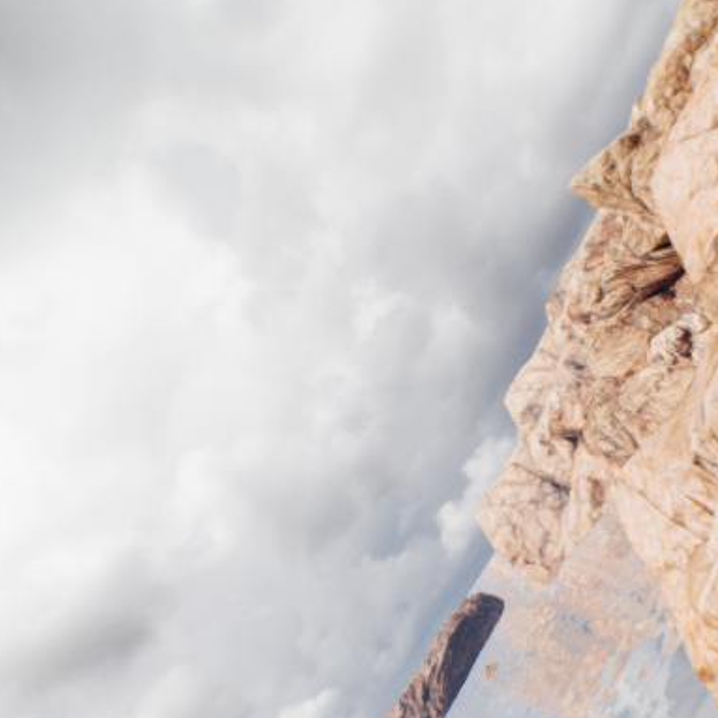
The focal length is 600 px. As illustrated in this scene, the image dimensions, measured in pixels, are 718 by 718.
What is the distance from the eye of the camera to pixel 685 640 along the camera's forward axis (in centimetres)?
3747

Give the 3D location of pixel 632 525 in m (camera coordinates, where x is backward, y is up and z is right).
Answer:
(-39.50, -11.74, 19.19)

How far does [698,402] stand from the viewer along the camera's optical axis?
30.1 meters

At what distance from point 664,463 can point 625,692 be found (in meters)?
52.2

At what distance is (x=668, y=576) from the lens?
37647 millimetres

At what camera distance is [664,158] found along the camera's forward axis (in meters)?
35.3

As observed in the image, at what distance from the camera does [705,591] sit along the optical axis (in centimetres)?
1478

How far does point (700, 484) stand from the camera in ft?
95.7

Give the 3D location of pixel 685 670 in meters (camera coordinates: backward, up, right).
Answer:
(-57.03, -32.24, 33.88)

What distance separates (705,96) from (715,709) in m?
48.8

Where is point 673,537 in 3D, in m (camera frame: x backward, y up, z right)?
(-35.80, -11.41, 20.10)

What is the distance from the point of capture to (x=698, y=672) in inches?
1457

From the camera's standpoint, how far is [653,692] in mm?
60420

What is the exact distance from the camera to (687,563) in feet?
117

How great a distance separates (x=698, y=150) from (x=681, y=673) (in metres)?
52.6
